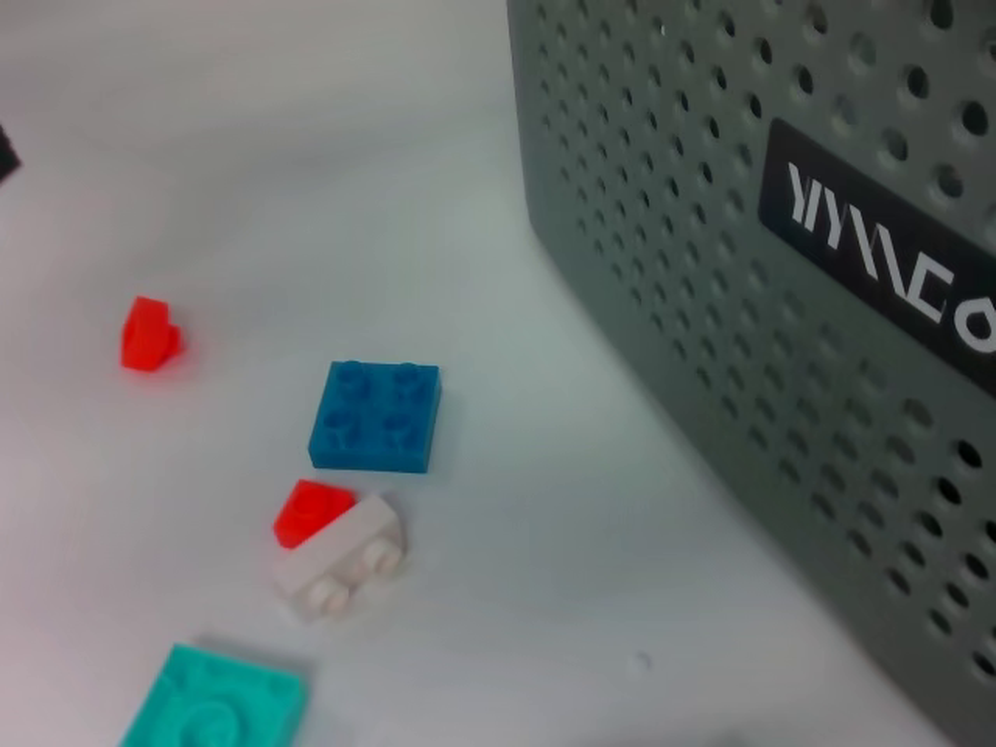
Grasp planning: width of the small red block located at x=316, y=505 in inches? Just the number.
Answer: 0.7
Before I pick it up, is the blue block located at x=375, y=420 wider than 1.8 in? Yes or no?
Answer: No.
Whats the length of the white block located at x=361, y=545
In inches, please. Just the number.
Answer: 1.2
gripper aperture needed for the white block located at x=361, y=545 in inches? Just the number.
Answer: 0.7
